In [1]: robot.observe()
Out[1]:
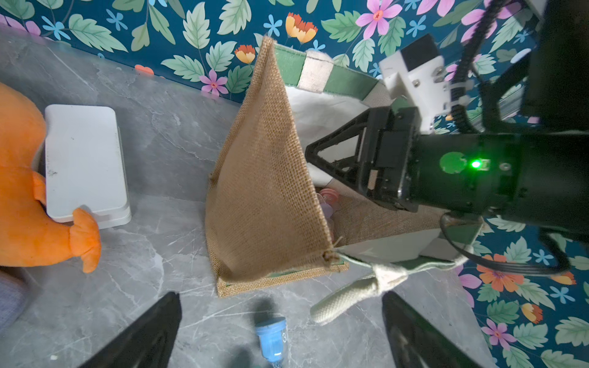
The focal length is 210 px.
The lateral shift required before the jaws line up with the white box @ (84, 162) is 22.9 cm left.
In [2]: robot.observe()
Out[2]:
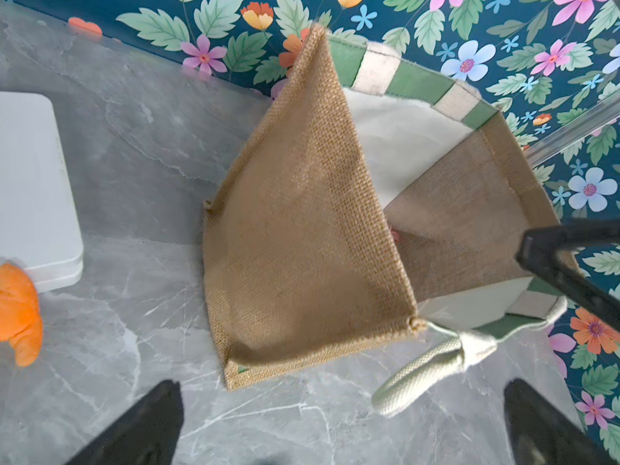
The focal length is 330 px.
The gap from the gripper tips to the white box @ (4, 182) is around 28.6 cm.
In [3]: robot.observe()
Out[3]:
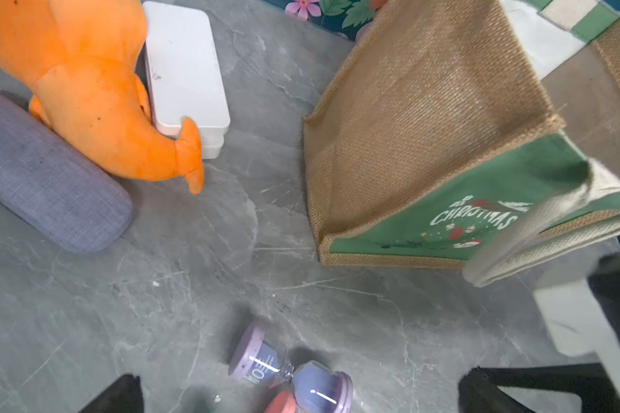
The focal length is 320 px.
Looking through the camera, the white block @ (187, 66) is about 31.0 cm away.
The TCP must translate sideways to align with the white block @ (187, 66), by 11.4 cm left.
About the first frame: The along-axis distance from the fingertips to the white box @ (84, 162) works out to 15.9 cm.
